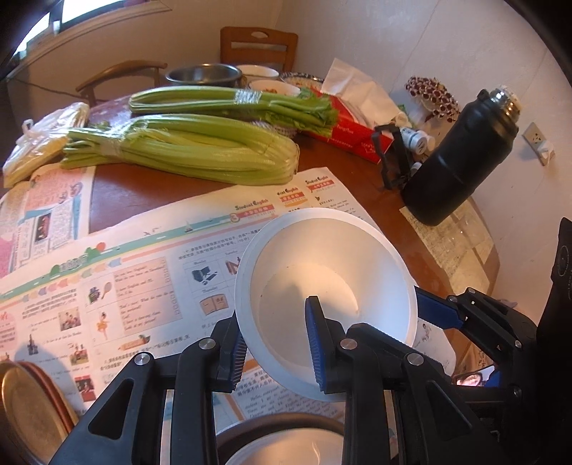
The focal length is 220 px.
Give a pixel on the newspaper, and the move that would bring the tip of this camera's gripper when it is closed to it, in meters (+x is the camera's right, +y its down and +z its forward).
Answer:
[143, 272], offset (-0.140, -0.007, 0.059)

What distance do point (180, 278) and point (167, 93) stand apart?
32.9cm

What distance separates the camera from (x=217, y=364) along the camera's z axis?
0.07 metres

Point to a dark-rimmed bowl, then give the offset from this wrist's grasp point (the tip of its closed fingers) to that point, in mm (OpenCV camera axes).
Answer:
(262, 424), offset (-14, 92, -12)

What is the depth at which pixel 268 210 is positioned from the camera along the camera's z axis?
26.7 centimetres

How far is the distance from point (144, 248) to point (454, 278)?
1.535ft

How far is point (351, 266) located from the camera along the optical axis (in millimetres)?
152

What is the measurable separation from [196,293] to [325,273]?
0.12m

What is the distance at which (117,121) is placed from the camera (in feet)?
1.00

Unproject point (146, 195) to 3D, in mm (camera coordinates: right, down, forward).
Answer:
(-172, -63, 237)

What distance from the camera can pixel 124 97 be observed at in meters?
0.36

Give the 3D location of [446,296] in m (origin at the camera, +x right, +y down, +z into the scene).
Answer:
(0.265, 0.082, 0.277)

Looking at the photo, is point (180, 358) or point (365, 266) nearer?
point (180, 358)

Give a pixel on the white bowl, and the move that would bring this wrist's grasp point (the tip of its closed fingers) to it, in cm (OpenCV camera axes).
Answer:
(332, 272), offset (3.7, -1.5, 2.9)

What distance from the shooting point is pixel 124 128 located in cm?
21.7

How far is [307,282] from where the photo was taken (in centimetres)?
15.3

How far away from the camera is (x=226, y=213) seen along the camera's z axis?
0.823ft

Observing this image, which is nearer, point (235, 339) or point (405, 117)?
point (235, 339)

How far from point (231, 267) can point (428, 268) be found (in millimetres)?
292

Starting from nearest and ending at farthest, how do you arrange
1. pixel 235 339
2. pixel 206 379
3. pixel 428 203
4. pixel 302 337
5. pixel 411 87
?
pixel 206 379
pixel 235 339
pixel 302 337
pixel 428 203
pixel 411 87
